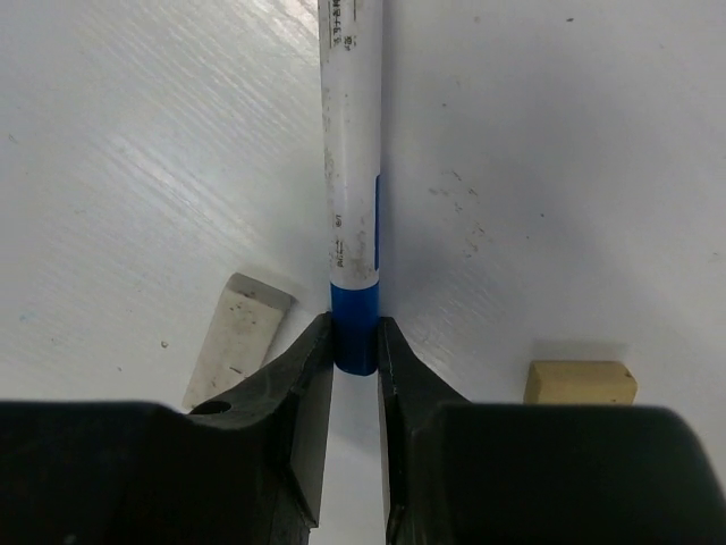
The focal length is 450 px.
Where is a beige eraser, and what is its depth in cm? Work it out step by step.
Position in the image: (565, 383)
Opposite edges: (528, 382), (637, 383)
Apparent size = sqrt((637 - 528)**2 + (383 - 382)**2) = 109 px
Physical size ~ 3.5 cm
Depth = focal length * physical size / apparent size = 450 * 3.5 / 109 = 14.4 cm
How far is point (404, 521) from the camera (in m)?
0.064
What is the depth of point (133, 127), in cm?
12.5
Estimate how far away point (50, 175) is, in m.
0.132
